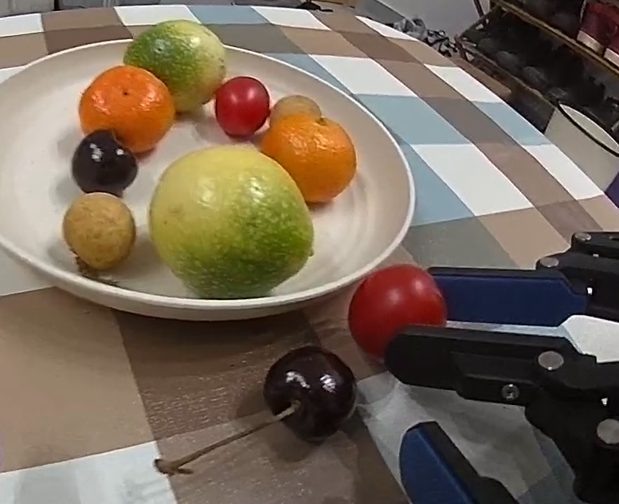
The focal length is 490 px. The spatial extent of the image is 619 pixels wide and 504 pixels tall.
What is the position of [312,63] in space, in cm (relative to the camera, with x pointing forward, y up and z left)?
(38.5, 15.5, -0.8)

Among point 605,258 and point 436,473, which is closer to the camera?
point 436,473

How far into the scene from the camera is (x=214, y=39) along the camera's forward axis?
0.24 metres

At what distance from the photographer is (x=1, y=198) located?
17.5 centimetres

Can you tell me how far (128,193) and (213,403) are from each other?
0.344 ft

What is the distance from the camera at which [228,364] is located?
0.537 ft

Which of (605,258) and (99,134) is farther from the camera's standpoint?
(99,134)

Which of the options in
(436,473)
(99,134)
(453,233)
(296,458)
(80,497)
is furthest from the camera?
(453,233)

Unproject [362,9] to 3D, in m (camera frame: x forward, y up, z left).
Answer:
(3.019, 1.618, -0.430)

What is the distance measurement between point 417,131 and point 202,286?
0.24 meters

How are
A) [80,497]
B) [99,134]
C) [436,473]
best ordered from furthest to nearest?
1. [99,134]
2. [80,497]
3. [436,473]

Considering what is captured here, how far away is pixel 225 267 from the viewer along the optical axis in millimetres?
148

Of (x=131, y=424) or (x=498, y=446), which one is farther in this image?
(x=498, y=446)

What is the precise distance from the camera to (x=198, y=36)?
0.769 feet

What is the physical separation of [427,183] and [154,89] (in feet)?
0.55

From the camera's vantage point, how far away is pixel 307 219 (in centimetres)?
16.1

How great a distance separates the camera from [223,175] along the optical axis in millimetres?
149

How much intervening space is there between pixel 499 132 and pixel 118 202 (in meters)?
0.35

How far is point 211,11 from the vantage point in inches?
16.86

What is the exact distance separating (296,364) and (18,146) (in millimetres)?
170

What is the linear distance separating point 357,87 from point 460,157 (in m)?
0.10

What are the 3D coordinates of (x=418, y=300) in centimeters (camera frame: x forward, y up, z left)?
(14.5, -1.4, -3.3)

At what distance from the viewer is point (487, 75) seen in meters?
1.64
